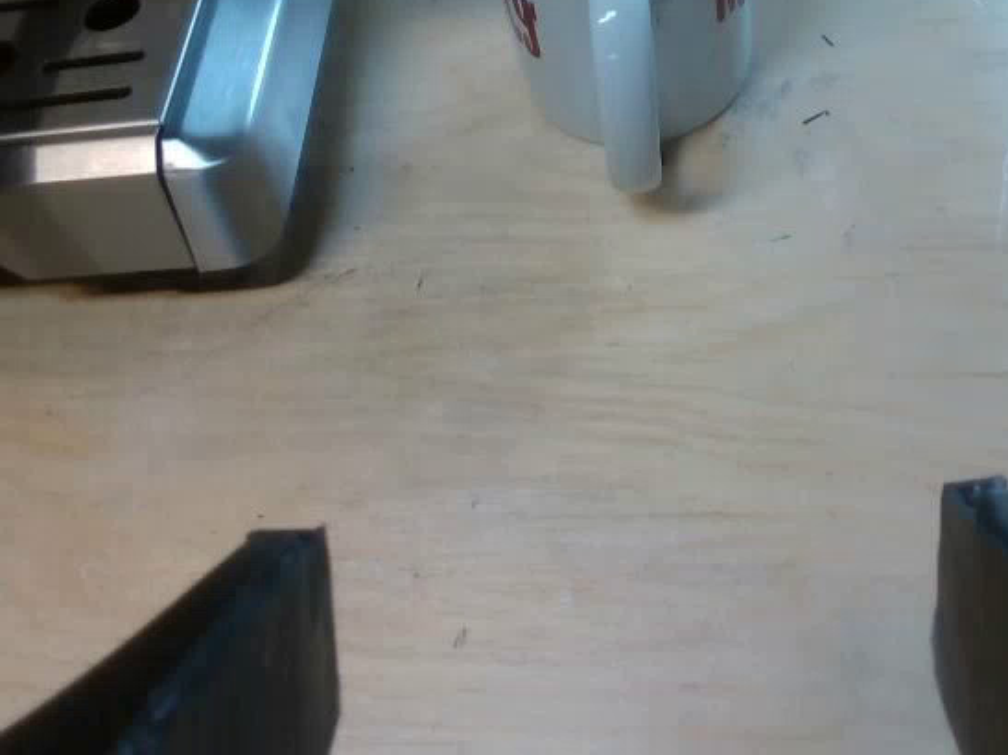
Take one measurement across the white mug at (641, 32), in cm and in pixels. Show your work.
Actual span: about 7.6 cm
Endpoints: (515, 32), (750, 32)
Apparent span = 750 - 515 = 235 px
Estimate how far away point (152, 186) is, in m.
0.32
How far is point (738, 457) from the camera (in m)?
0.31
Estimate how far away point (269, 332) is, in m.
0.35
